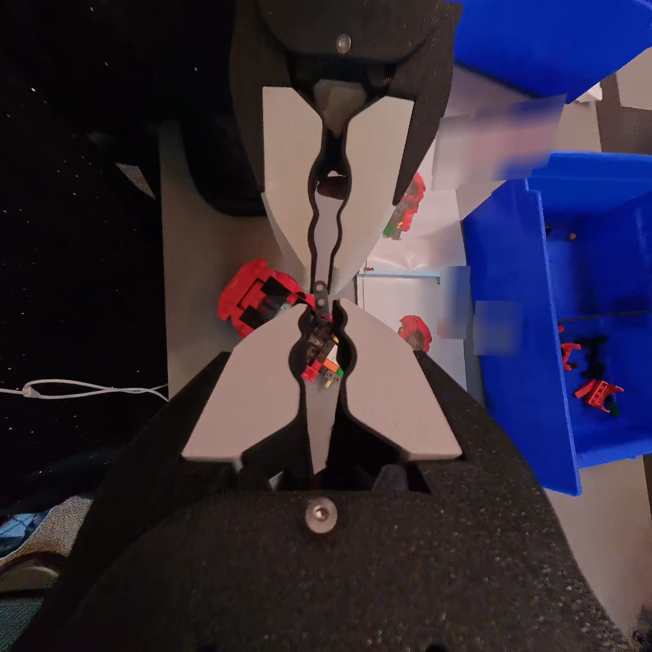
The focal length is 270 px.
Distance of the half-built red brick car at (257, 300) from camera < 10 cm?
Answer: No
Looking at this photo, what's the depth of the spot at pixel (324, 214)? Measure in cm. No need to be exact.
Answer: 29 cm
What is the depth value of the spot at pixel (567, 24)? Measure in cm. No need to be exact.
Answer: 28 cm
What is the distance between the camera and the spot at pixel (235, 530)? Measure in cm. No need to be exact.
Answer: 5 cm
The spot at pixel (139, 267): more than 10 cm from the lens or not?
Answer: Yes
